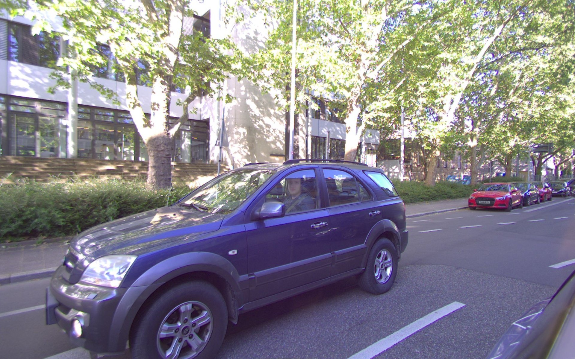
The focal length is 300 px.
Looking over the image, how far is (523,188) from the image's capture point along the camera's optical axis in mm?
18177

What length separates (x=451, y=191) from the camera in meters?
20.1

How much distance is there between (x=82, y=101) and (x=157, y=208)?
59.6 feet

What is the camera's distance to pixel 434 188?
18537 mm

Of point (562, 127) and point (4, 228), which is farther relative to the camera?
point (562, 127)

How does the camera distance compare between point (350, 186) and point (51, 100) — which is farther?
point (51, 100)

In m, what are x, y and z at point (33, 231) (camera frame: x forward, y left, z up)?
(6.45, 5.42, -1.15)

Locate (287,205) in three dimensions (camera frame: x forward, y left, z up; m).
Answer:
(3.67, -0.05, -0.35)

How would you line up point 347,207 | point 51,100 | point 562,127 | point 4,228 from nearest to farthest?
point 347,207 → point 4,228 → point 51,100 → point 562,127

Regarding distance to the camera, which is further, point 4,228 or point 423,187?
point 423,187

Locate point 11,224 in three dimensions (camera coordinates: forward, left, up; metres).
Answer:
(6.05, 5.54, -0.94)

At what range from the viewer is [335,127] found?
3188cm

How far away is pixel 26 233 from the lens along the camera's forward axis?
6387mm

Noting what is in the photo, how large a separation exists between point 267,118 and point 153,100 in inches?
472

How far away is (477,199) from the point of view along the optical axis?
15.3 metres

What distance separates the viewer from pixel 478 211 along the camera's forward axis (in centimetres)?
1411

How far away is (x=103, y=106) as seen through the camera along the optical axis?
18295 mm

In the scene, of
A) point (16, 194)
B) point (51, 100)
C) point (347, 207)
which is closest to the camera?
point (347, 207)

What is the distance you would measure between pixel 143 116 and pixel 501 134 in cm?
2909

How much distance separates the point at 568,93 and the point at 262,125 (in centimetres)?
2492

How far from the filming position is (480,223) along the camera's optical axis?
394 inches

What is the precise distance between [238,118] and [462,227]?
13.9 metres

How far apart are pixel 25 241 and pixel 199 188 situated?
4.98m
